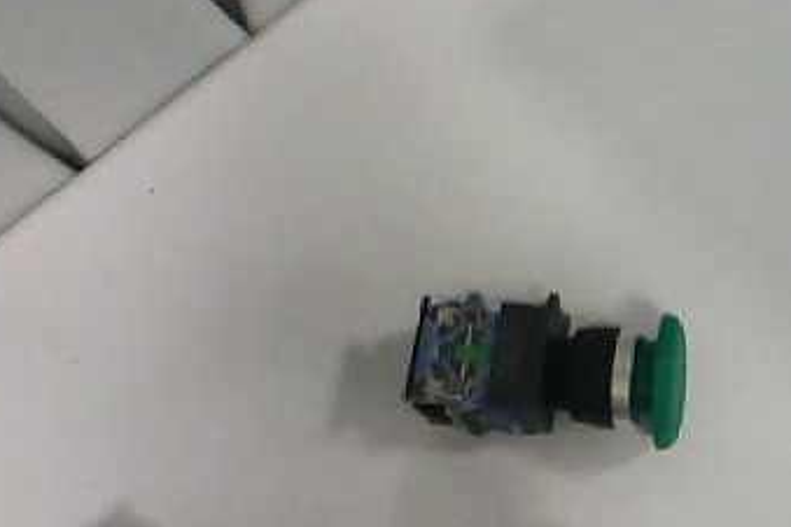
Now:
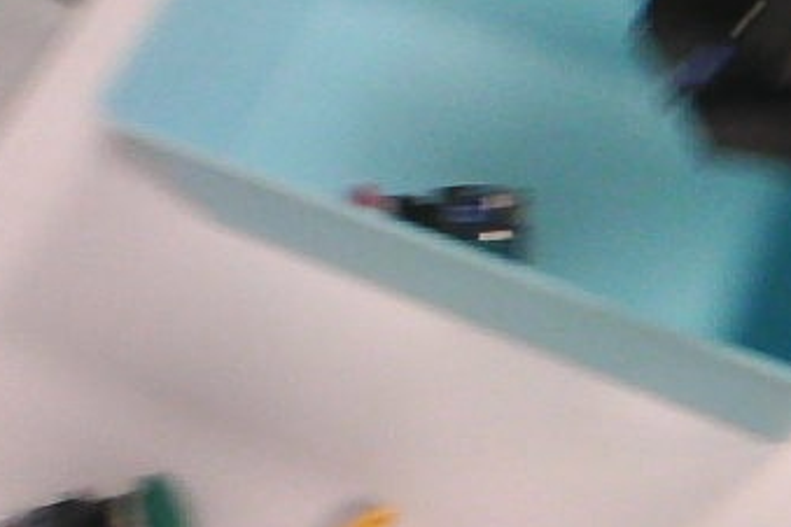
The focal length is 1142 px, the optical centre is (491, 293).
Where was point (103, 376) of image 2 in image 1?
[612, 157]
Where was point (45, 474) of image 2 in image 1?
[498, 259]
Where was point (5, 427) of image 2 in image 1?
[464, 178]
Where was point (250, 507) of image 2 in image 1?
[772, 418]
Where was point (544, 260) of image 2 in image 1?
out of view
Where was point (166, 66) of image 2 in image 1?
out of view
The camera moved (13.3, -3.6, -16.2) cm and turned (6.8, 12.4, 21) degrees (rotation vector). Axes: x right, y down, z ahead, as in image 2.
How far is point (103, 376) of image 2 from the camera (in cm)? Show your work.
Match in image 1: (612, 157)
Lens distortion: small
Without the rotation = (612, 157) rotated by (-6.8, -12.4, -21) degrees = (337, 301)
Disparity in x = 337 - 103 = 234 px
Pixels from centre = 337 - 491 = -154 px
Depth = (focal length * move right - pixels from centre * move ahead) / disparity = (1142 * 13.3 - (-154) * (-16.2)) / 234 = (15188.6 - 2494.8) / 234 = 12693.8 / 234 = 54.2 cm
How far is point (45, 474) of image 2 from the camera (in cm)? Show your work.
Match in image 1: (498, 259)
Lens distortion: small
Without the rotation = (498, 259) rotated by (-6.8, -12.4, -21) degrees = (264, 439)
Disparity in x = 264 - 45 = 219 px
Pixels from centre = 264 - 491 = -227 px
Depth = (focal length * move right - pixels from centre * move ahead) / disparity = (1142 * 13.3 - (-227) * (-16.2)) / 219 = (15188.6 - 3677.4) / 219 = 11511.2 / 219 = 52.6 cm
